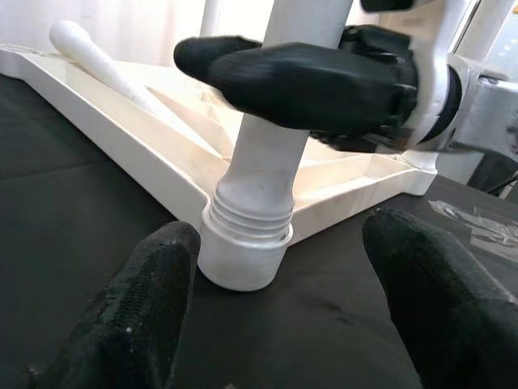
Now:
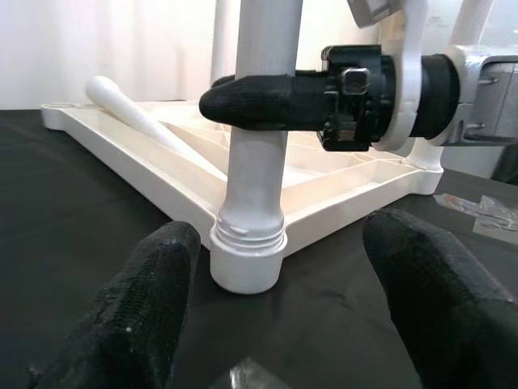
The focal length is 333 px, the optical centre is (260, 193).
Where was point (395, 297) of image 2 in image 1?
on the gripper
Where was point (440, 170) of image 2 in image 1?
[434, 171]
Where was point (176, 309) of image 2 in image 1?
on the gripper
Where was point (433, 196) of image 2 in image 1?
[427, 200]
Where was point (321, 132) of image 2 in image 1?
moved
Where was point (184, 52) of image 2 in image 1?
[173, 15]
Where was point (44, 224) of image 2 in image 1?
out of view
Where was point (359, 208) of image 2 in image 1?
[356, 207]
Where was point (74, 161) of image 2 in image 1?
[32, 117]
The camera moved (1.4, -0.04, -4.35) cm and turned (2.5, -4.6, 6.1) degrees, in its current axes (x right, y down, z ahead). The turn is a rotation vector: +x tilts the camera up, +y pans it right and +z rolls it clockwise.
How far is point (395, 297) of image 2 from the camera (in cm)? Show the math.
Match in image 1: it moves with the camera, so can't triangulate
Estimated depth ≈ 8.2 cm
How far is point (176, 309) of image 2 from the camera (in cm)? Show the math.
Match in image 1: it moves with the camera, so can't triangulate
Estimated depth ≈ 7.9 cm
